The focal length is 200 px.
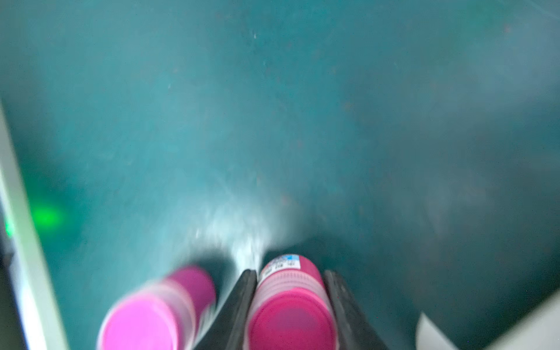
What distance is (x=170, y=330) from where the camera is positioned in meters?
0.073

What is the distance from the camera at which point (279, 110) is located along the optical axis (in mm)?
120

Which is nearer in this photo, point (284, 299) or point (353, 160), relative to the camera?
point (284, 299)

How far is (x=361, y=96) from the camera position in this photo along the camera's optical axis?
0.116 metres

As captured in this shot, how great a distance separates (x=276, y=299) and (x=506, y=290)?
0.120 meters

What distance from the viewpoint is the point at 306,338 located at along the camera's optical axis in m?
0.064

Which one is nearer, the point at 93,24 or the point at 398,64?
the point at 398,64

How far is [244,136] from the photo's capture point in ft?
0.393

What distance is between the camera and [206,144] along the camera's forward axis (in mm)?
121

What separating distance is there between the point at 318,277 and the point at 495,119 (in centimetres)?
12.5

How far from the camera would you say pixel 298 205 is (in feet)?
0.367

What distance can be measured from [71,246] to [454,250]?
0.219 metres

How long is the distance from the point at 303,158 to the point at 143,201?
0.328ft

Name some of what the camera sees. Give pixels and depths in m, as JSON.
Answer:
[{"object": "magenta can", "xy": [291, 302], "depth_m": 0.065}]

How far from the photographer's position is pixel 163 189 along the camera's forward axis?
12.0 centimetres

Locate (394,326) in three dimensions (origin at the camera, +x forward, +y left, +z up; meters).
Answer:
(0.101, -0.057, -0.074)

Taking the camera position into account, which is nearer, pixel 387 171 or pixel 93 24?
pixel 387 171

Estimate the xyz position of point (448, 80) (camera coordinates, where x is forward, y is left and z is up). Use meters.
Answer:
(0.112, -0.095, 0.049)
